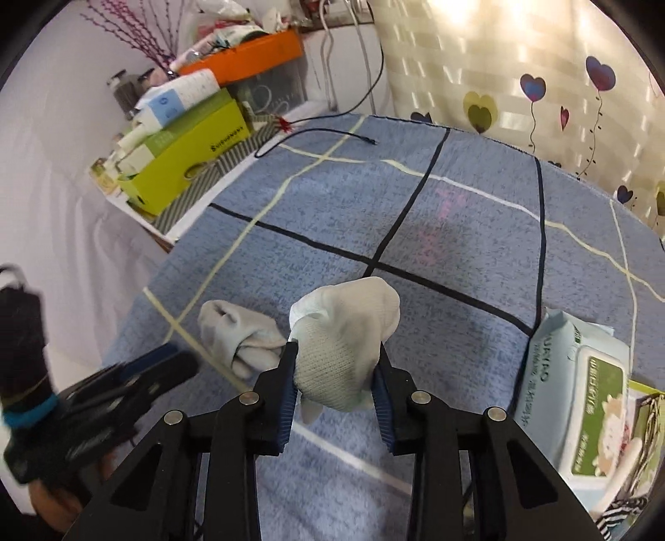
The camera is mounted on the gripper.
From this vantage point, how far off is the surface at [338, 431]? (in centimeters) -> 17.1
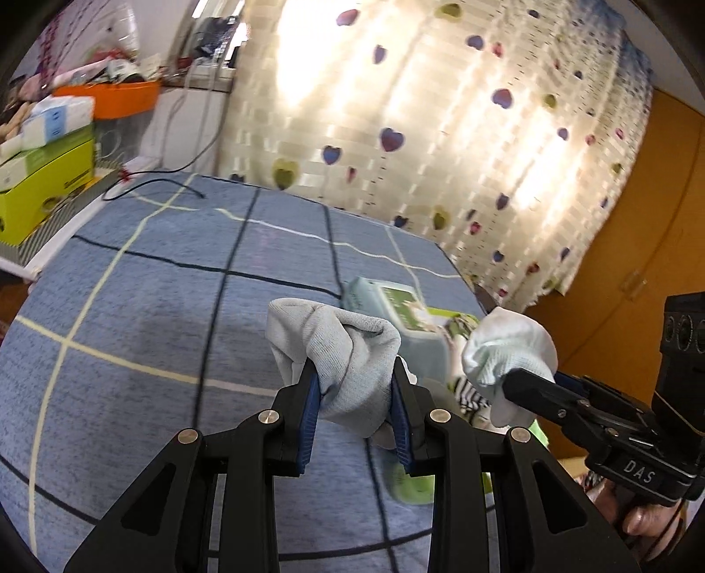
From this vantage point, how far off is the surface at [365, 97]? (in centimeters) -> 50.2
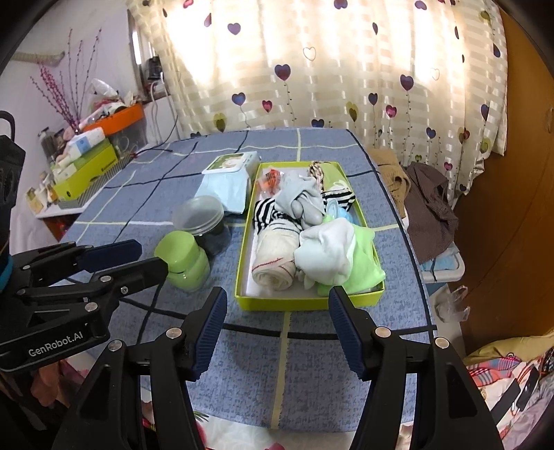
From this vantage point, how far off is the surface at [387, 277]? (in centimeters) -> 23.4
